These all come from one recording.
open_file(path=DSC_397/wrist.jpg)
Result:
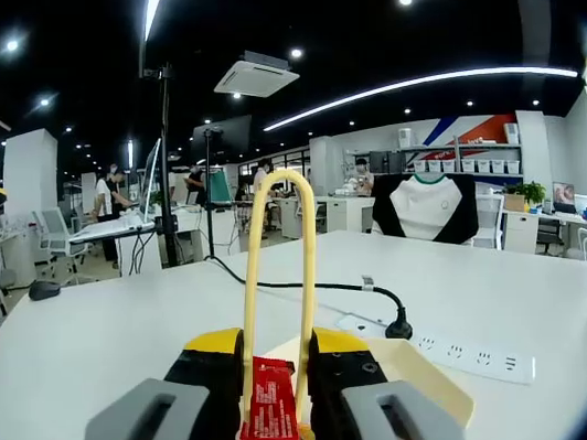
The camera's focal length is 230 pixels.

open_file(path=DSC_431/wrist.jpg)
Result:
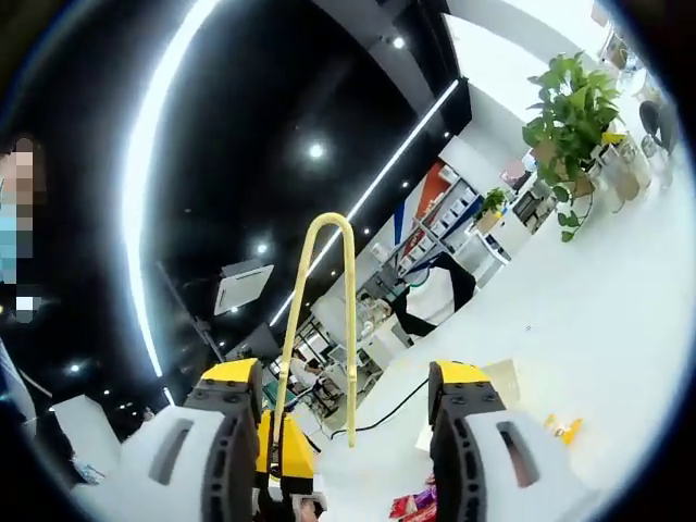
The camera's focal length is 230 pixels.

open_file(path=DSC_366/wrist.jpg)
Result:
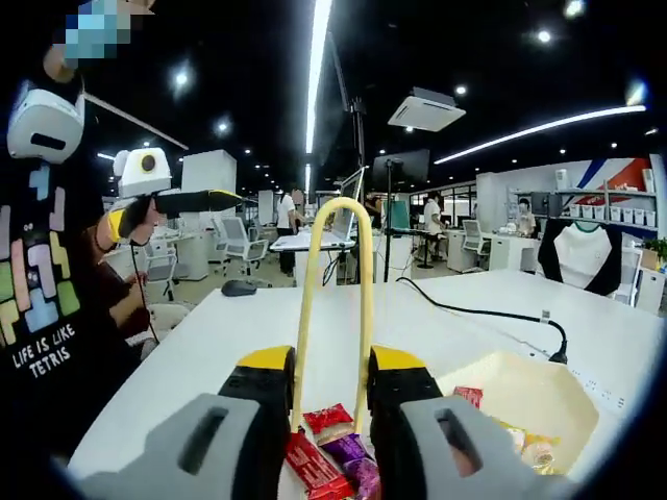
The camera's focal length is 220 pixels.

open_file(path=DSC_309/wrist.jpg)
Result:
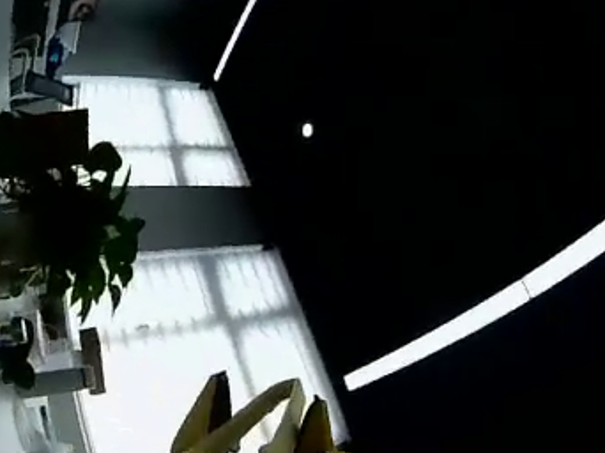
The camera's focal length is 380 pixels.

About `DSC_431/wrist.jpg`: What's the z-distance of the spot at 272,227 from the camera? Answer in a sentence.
I'd estimate 315.3 cm.
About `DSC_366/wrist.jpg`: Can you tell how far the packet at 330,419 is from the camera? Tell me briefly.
Looks like 15.9 cm.
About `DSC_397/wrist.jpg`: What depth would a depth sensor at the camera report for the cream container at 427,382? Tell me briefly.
About 14.1 cm.
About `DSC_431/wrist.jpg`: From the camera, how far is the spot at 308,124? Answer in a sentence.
I'd say 220.7 cm.
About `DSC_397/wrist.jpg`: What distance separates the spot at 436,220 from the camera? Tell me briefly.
About 77.3 cm.
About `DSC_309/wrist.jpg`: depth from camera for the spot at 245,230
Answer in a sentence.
Its depth is about 300.6 cm.
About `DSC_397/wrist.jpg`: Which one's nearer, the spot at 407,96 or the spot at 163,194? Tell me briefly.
Looks like the spot at 163,194.
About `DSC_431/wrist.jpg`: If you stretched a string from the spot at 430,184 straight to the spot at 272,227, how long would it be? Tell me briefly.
approx 349.9 cm
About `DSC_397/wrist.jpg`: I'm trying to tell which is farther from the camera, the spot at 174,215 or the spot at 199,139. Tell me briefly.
the spot at 199,139
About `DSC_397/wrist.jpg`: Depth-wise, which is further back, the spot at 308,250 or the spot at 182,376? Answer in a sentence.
The spot at 308,250 is further.
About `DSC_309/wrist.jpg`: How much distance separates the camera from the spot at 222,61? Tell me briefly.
About 353.5 cm from the camera.
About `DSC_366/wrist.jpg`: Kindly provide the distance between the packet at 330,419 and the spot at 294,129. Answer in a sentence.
It comes to 432.1 cm.
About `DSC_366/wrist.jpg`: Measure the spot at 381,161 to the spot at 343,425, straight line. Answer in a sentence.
My estimate is 200.8 cm.
